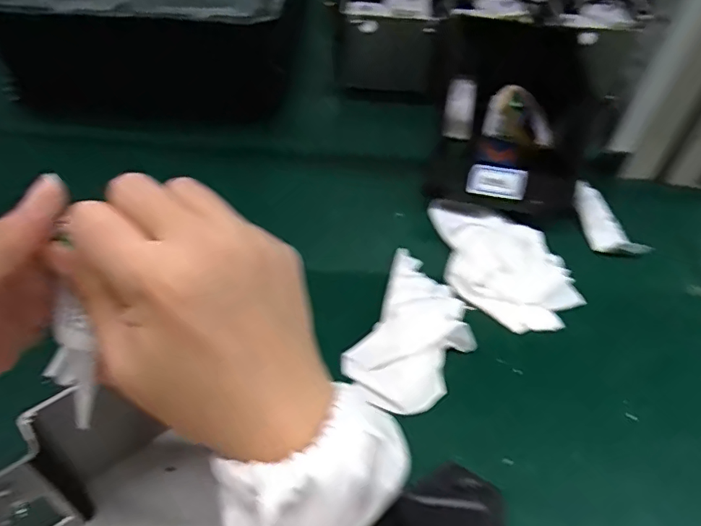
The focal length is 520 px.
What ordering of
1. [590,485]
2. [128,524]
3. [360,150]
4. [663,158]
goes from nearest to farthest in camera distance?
[128,524] < [590,485] < [663,158] < [360,150]

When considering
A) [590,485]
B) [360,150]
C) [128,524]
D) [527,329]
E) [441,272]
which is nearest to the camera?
[128,524]

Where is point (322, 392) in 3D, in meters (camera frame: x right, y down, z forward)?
(-0.011, 0.053, 0.211)

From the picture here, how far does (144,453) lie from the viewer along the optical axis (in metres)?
0.38

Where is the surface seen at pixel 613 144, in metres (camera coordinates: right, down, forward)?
(0.303, -0.137, 0.598)

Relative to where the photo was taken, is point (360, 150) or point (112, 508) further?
point (360, 150)

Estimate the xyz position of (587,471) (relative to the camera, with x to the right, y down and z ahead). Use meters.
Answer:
(0.180, 0.159, 0.396)

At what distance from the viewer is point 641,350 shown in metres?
0.46

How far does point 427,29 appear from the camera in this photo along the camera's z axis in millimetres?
670

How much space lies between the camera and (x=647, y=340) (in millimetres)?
468

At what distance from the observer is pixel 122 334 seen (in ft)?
0.60

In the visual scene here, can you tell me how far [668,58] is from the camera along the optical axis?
0.52 meters

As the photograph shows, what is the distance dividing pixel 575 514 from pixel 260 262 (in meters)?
0.32

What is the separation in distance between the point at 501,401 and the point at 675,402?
0.14 m

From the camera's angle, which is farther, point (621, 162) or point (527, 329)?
point (621, 162)

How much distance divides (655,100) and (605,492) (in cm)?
40.5

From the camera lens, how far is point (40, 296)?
0.22 m

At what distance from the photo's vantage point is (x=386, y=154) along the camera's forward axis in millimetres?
729

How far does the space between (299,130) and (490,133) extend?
0.892ft

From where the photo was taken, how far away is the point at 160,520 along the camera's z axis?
35.2 centimetres

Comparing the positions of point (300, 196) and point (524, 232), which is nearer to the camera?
point (524, 232)

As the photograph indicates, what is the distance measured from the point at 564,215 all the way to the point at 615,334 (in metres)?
0.16
